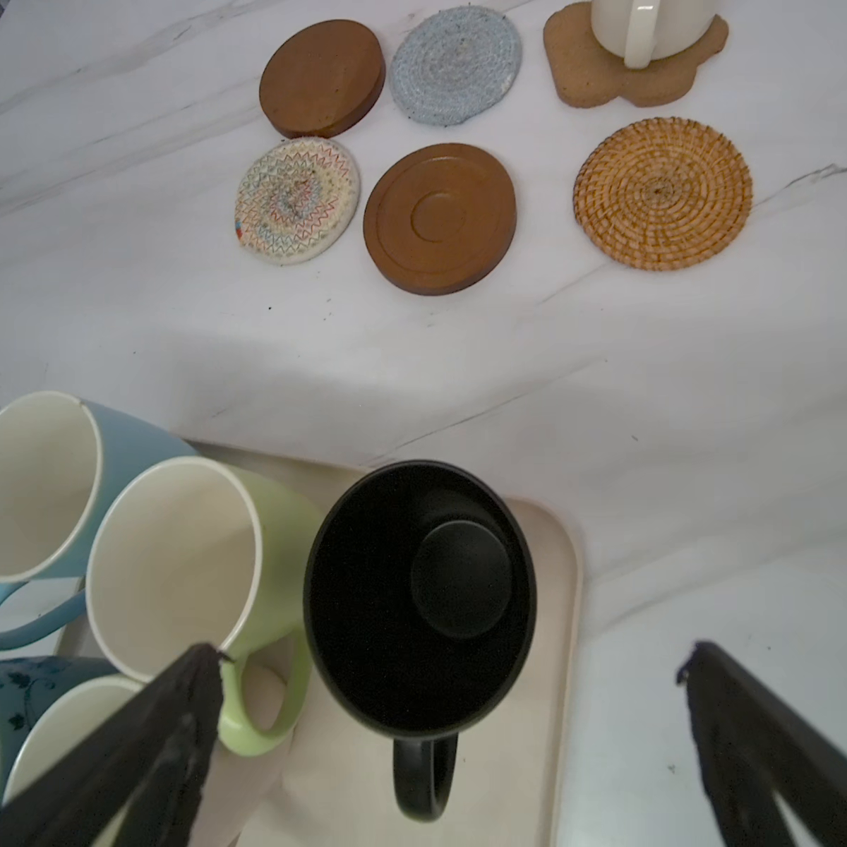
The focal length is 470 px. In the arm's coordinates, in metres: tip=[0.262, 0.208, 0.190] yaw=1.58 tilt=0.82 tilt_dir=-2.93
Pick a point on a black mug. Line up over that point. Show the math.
Black mug: pixel (375, 586)
Where the gripper would land: (519, 618)
Offset right in the picture ≈ -0.065 m
Offset up in the picture ≈ 0.015 m
Picture right, in the arm's axes = (cos(yaw), sin(yaw)) = (cos(1.58), sin(1.58)) = (-0.009, 1.000)
Picture up, in the arm's axes = (-sin(yaw), cos(yaw)) = (-1.000, -0.009)
Move = offset right · picture right + offset up · picture up = -0.065 · (-0.009, 1.000) + 0.015 · (-1.000, -0.009) = (-0.014, -0.065) m
New position = tip + move = (0.262, 0.208) + (-0.014, -0.065) = (0.248, 0.143) m
Length of the move = √((-0.014)² + (-0.065)²) = 0.066 m
Lined up already (within 0.02 m)? 0.066 ≥ 0.02, so no
